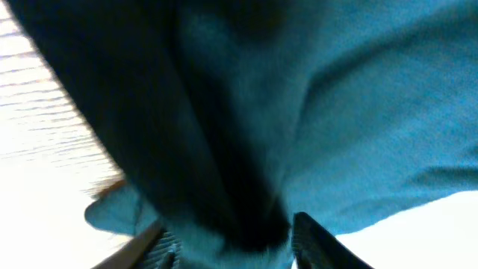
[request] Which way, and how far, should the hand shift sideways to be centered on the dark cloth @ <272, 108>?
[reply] 15 millimetres to the right
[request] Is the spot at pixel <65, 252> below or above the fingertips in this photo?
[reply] below
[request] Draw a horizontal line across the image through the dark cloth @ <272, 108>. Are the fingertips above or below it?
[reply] below
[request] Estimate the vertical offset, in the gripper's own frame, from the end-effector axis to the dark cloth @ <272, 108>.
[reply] 37 millimetres up
